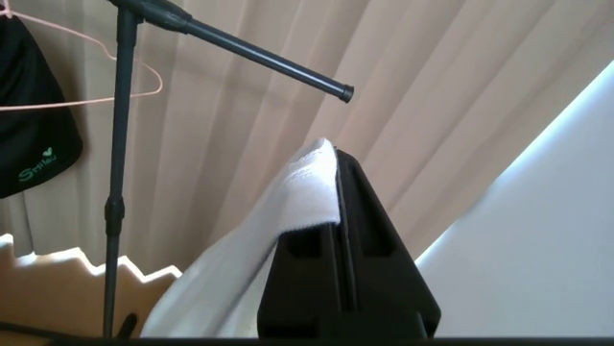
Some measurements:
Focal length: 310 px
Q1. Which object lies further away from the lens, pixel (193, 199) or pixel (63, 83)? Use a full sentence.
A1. Of pixel (193, 199) and pixel (63, 83), the one sitting further away is pixel (193, 199).

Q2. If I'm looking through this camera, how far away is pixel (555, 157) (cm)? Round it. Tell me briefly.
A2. The camera depth at pixel (555, 157) is 85 cm.

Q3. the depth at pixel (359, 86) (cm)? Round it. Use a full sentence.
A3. In this image, the depth of pixel (359, 86) is roughly 80 cm.

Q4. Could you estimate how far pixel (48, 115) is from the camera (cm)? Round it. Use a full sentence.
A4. From the look of it, pixel (48, 115) is 66 cm from the camera.

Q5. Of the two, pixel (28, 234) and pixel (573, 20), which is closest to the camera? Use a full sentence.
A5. Of pixel (28, 234) and pixel (573, 20), the shallower in depth is pixel (573, 20).

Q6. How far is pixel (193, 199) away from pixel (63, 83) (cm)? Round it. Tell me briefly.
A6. The distance of pixel (193, 199) from pixel (63, 83) is about 50 cm.

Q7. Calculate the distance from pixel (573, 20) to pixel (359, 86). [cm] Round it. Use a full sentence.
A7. A string stretched from pixel (573, 20) to pixel (359, 86) would measure 49 cm.

